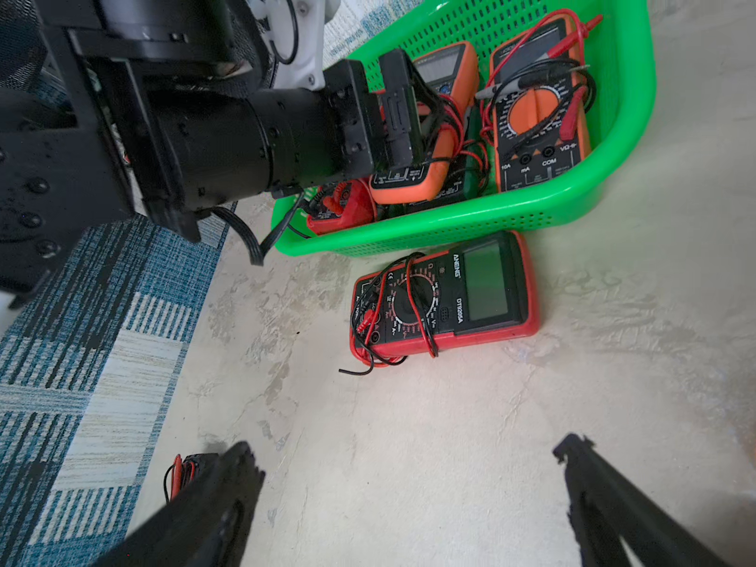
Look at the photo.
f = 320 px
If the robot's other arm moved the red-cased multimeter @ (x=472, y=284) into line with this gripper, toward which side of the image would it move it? Left.
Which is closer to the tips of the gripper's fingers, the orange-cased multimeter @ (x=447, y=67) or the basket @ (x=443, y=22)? The orange-cased multimeter.
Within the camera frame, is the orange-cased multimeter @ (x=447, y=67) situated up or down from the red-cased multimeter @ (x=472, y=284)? Up.
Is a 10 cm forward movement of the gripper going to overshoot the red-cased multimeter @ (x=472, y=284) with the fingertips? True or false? False.
